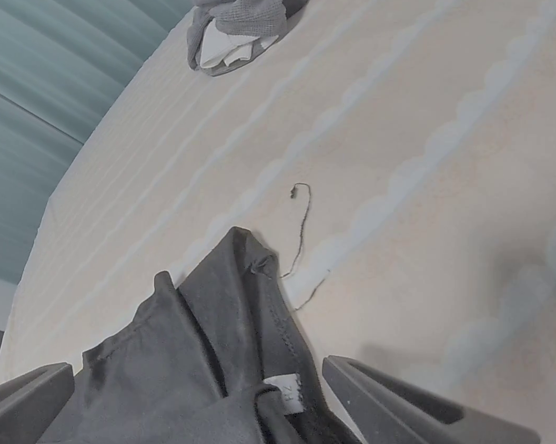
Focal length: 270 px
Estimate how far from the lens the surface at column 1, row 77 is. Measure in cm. 79.4 cm.
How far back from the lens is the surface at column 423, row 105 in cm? 15.6 cm.
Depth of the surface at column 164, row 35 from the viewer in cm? 109.4 cm.
